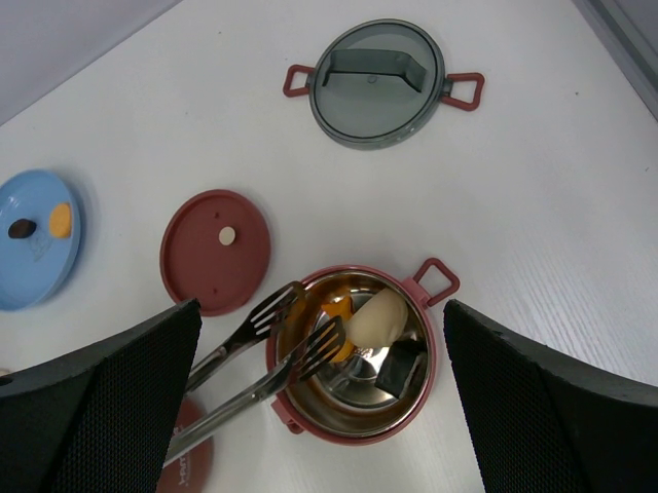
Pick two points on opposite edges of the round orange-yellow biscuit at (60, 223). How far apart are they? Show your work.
Physical span ~ 4.7 cm
Endpoints: (60, 203), (60, 237)
Apparent span = 237 - 203 = 34 px
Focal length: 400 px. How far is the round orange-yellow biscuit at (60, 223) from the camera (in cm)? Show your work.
Depth = focal length * physical span / apparent span = 400 * 4.7 / 34 = 55.3 cm
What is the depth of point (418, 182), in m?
0.40
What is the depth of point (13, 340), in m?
0.55
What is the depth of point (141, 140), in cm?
53.6
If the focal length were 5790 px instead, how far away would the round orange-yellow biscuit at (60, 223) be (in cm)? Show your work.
Depth = focal length * physical span / apparent span = 5790 * 4.7 / 34 = 800.4 cm
